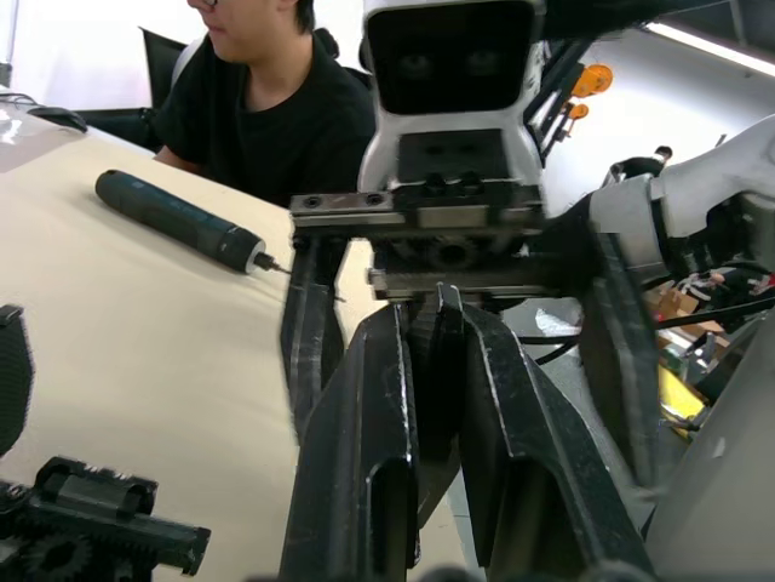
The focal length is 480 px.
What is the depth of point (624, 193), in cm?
25.1
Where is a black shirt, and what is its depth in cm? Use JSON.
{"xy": [275, 113], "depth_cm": 83.8}
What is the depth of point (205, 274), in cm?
43.5
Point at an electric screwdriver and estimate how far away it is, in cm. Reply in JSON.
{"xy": [183, 221], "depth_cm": 46.2}
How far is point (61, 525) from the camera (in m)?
0.142
